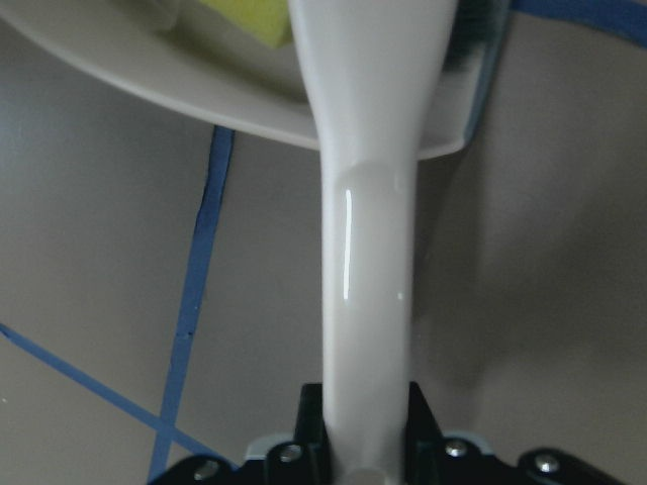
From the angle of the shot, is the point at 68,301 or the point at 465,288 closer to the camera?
the point at 465,288

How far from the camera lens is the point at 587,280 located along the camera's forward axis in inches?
5.89

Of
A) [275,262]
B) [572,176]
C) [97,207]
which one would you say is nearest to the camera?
[572,176]

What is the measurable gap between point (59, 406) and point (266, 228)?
0.192 metres

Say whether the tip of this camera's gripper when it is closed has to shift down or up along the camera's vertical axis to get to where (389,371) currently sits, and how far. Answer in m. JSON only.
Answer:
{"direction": "up", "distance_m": 0.025}

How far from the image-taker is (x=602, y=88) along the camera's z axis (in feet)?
0.429

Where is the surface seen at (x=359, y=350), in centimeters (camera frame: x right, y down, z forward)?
(0.8, 2.9, 12.3)

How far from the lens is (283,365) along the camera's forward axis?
0.674 ft

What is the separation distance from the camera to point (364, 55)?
0.374 ft

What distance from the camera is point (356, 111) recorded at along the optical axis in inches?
4.58

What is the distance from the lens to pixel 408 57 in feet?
0.378

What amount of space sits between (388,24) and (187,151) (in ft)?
0.341

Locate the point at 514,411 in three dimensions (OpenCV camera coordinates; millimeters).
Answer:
(69, 64, 174)

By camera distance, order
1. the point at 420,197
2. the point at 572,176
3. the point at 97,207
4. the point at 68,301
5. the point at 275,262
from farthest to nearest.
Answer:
the point at 68,301 → the point at 97,207 → the point at 275,262 → the point at 420,197 → the point at 572,176

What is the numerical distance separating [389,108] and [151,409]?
21.0 centimetres

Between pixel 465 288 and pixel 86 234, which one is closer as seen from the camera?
pixel 465 288

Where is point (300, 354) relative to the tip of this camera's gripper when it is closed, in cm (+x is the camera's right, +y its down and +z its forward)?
(-2.3, -1.1, 4.0)

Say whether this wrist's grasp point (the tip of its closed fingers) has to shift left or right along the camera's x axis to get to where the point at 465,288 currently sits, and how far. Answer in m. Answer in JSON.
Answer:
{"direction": "right", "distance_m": 0.037}

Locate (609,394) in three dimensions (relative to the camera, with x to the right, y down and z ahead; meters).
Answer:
(0.096, 0.053, 0.159)

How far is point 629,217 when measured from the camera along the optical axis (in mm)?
139

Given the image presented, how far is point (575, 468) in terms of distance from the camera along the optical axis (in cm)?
10.3

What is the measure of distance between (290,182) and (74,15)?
0.087 meters

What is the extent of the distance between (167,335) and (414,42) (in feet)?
0.578

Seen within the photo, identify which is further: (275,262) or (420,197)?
(275,262)

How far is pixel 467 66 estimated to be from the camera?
14.1 centimetres

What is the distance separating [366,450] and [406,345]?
30 mm

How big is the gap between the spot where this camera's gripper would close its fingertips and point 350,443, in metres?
0.036
